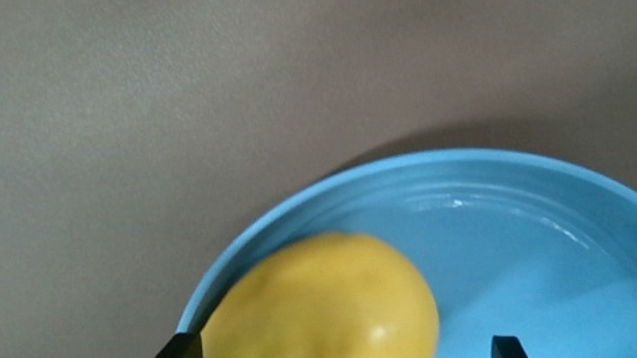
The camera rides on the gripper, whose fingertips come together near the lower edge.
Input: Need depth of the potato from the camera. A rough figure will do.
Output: around 0.14 meters
